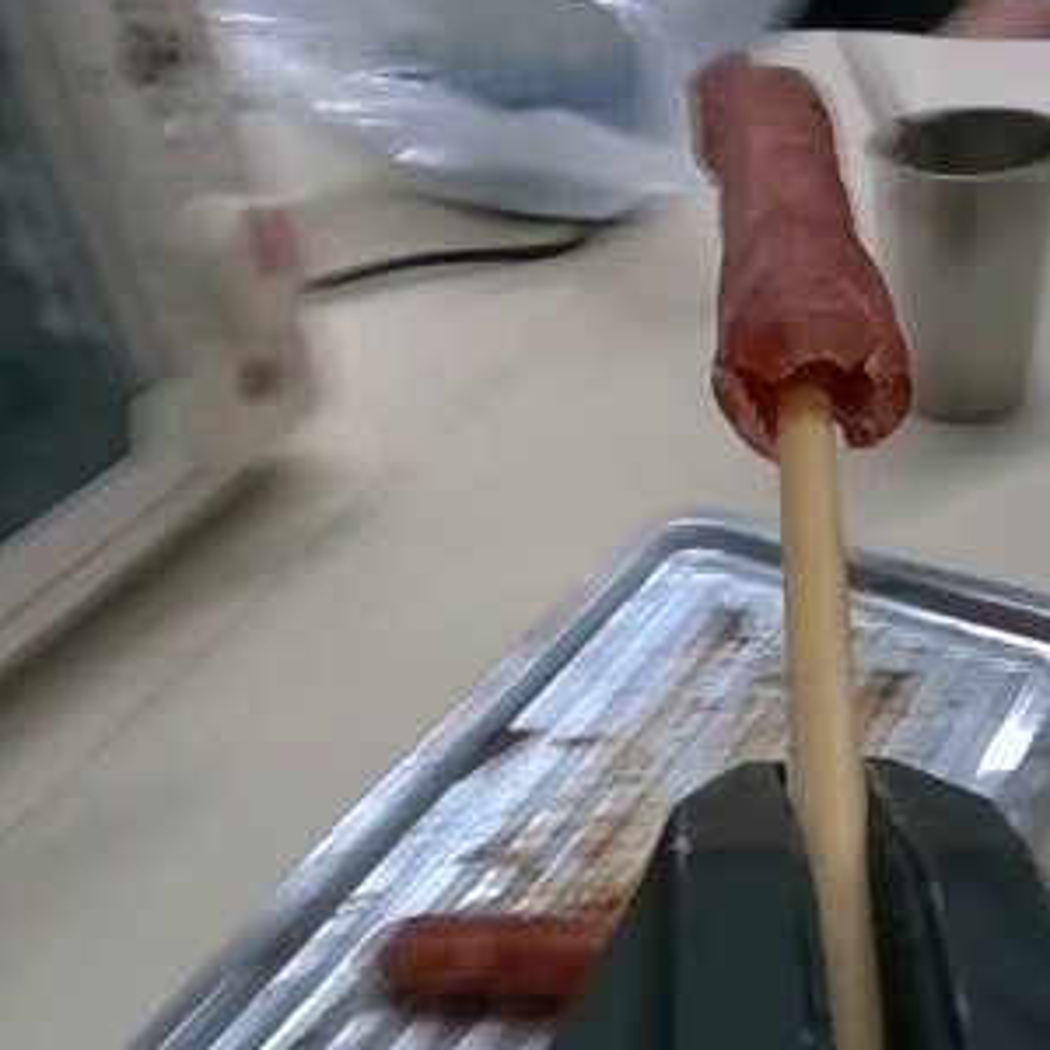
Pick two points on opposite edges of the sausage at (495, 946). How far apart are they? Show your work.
Real span ≈ 1.8 cm
Edges: (495, 915), (495, 1002)
Span in the image = 1002 - 915 = 87 px
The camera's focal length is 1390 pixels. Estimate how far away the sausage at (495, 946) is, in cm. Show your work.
Depth = focal length × real span / span in the image = 1390 × 1.8 / 87 = 28.8 cm
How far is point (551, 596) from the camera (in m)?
0.411
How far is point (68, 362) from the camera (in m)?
0.352
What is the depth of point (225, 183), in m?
0.371
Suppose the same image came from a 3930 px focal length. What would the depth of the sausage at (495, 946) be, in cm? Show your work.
Depth = focal length × real span / span in the image = 3930 × 1.8 / 87 = 81.3 cm
